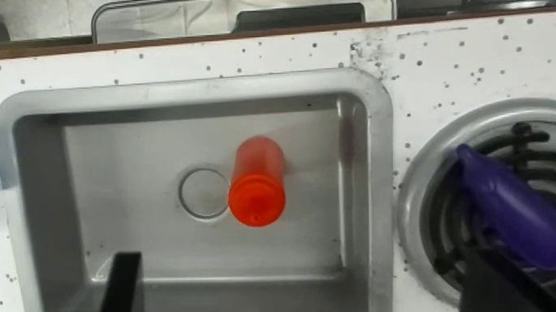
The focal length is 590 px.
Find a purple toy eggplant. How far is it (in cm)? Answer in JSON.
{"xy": [536, 230], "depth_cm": 29.3}
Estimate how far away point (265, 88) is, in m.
0.337
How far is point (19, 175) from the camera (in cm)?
38.7
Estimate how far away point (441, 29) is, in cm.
31.5
